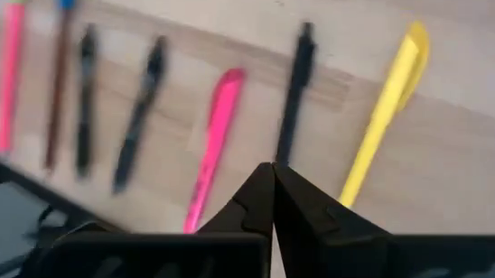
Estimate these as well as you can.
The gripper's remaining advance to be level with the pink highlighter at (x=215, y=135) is 10 cm.
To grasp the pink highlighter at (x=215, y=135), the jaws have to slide left.
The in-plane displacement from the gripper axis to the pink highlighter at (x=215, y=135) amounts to 3 cm left and 3 cm down.
